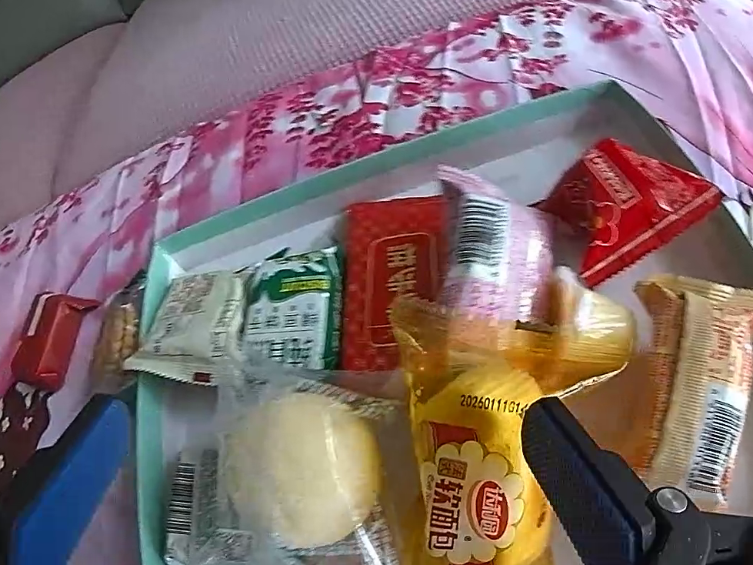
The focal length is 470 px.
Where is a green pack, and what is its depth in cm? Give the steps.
Location: (297, 310)
Opposite edges: (245, 305), (341, 308)
Span in the image = √((341 - 245)² + (308 - 305)²) = 96 px
Real span ≈ 4.6 cm
Distance = focal length · real span / span in the image = 470 · 4.6 / 96 = 22.5 cm
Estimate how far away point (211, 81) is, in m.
0.427
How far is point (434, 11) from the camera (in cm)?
36.7
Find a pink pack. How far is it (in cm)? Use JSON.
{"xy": [498, 249], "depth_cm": 17.5}
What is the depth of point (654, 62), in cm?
25.0
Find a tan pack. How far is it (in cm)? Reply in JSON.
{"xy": [701, 376], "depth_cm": 12.0}
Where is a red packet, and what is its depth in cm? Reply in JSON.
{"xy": [53, 339], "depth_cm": 28.2}
